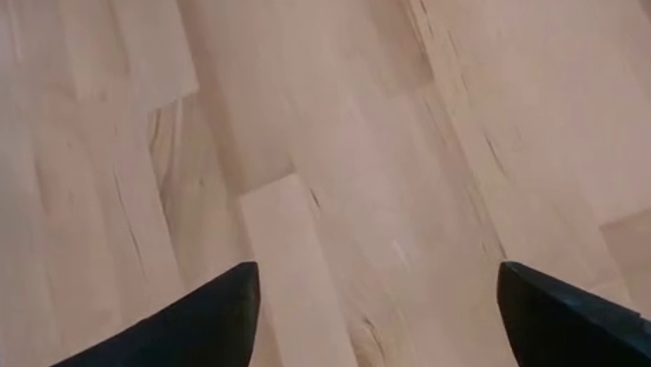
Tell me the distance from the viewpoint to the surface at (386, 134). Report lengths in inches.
10.1 in
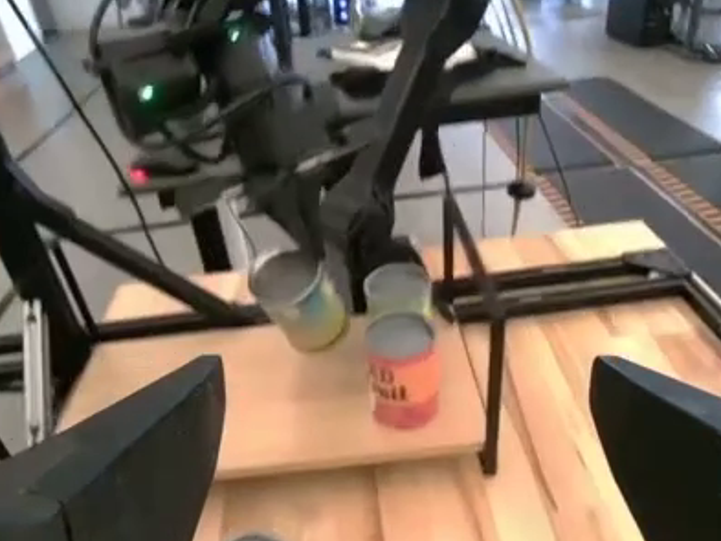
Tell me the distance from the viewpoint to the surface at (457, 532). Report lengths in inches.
19.2 in
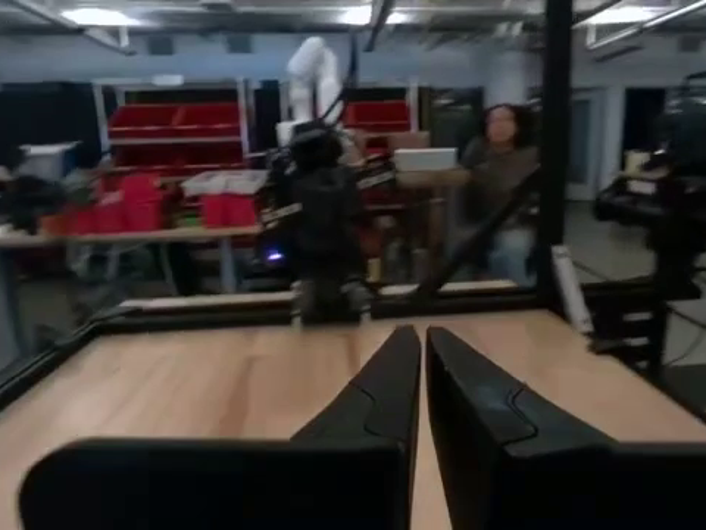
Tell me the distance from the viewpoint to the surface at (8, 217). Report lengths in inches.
98.0 in
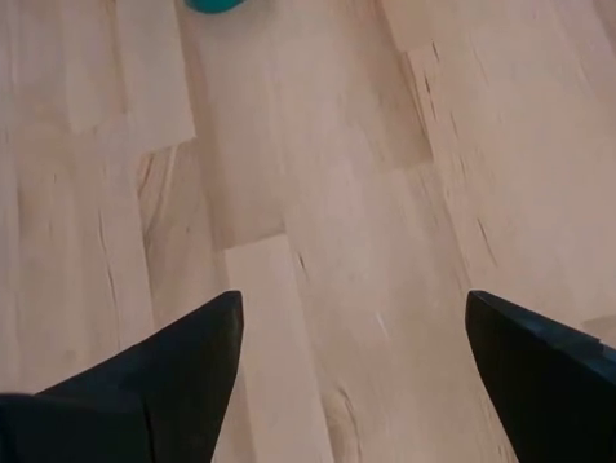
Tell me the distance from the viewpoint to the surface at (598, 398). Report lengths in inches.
2.4 in
